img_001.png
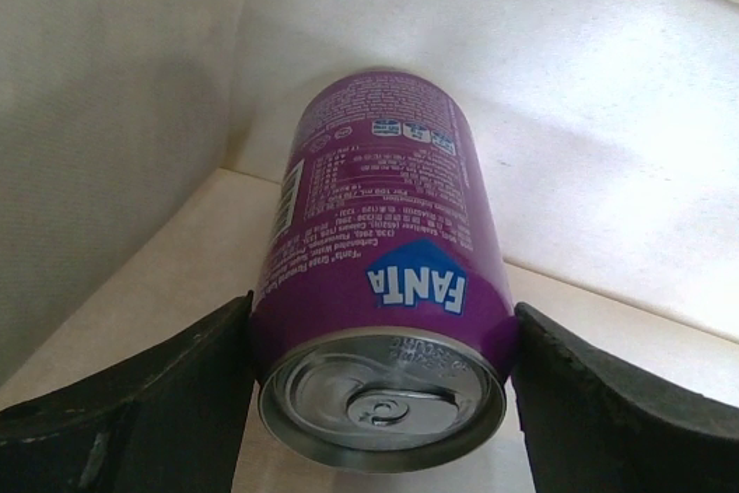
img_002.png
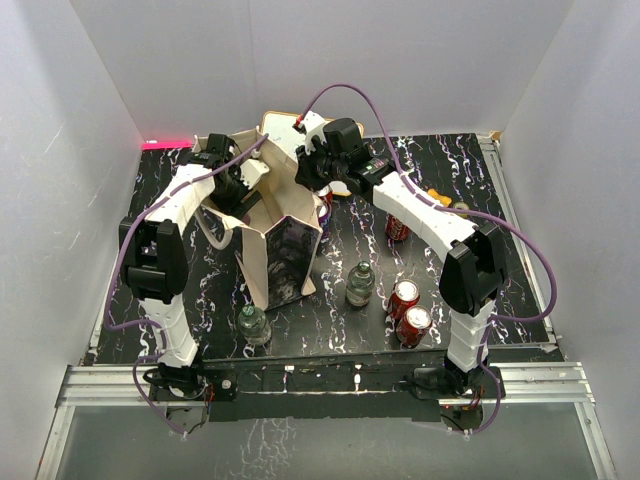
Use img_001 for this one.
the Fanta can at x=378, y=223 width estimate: 5.7 centimeters
